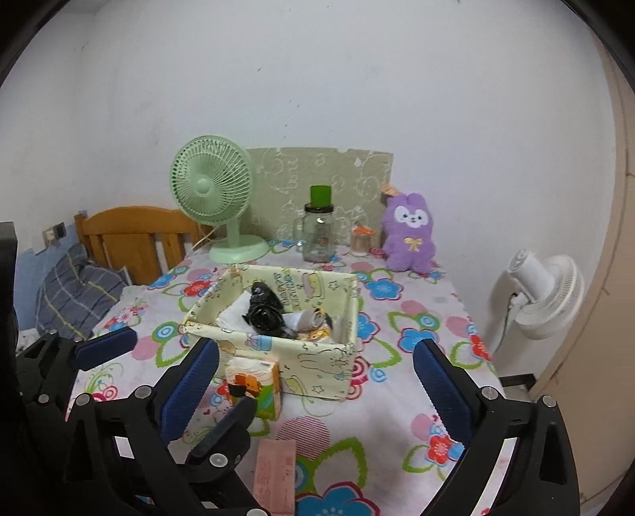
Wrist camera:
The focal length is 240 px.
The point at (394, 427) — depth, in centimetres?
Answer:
About 23.3 centimetres
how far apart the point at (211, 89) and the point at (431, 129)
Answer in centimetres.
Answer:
About 67.4 centimetres
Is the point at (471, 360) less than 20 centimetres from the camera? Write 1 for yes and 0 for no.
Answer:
0
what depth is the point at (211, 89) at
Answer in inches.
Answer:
About 22.0 inches
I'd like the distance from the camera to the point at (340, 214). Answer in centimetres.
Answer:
About 69.9 centimetres
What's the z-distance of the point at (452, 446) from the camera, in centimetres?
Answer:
About 19.5 centimetres
